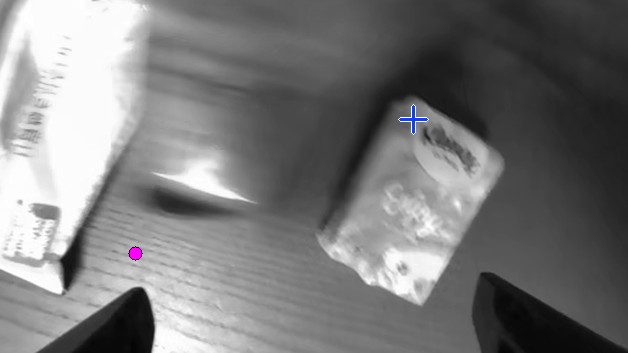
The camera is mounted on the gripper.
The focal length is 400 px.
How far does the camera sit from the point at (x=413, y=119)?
about 16.8cm
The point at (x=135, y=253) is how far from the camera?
about 18.3cm
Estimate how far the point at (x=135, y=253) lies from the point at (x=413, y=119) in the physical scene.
about 14.0cm
